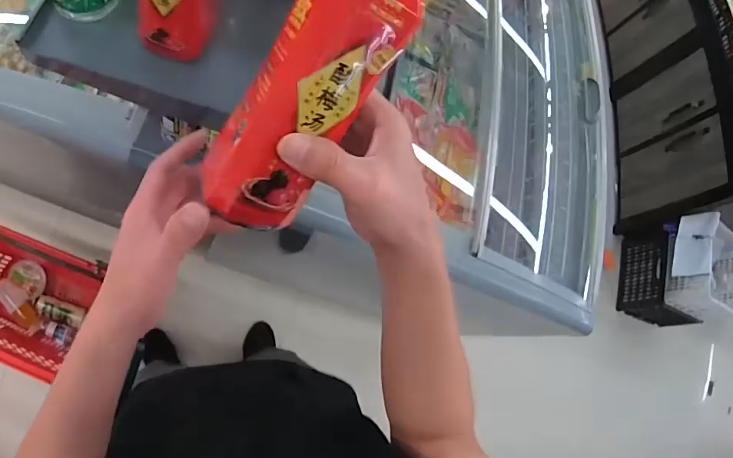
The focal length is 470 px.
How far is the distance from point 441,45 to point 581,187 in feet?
2.734

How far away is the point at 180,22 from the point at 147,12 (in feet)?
0.112

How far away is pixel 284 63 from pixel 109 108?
0.476 meters

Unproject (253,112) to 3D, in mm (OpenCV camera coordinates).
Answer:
(-63, -66, 257)

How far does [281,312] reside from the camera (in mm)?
1419

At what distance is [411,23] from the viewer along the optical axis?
0.774 ft

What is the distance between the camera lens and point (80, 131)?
609 mm

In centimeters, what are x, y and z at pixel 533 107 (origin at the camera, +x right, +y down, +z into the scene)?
(51.9, -34.1, 132.7)

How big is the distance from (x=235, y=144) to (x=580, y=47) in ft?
4.013

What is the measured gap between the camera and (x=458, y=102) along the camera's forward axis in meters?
1.587

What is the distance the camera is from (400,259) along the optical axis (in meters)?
0.322

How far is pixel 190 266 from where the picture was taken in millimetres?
1343

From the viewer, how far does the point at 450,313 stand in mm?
356

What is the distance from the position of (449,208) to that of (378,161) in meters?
1.074

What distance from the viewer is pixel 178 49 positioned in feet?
1.159

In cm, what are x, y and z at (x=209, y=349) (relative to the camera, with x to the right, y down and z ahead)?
(-44.7, 36.0, 130.7)

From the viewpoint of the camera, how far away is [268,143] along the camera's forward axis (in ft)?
0.846
